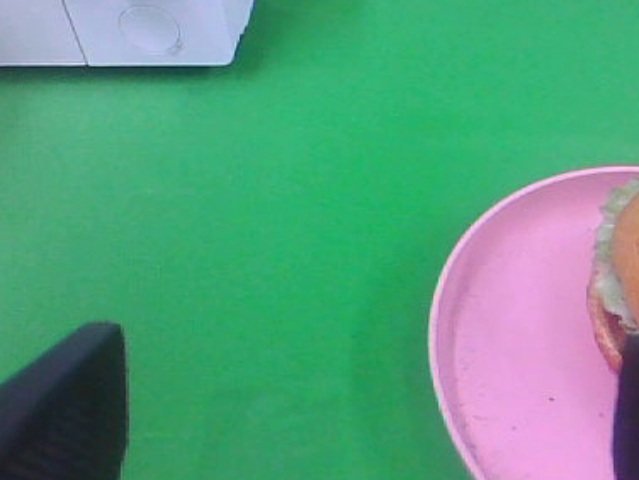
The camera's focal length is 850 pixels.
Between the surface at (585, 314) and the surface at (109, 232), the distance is 25.3 centimetres.
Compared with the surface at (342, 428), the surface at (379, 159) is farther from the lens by 9.4 centimetres.
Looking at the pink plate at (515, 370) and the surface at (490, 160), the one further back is the surface at (490, 160).
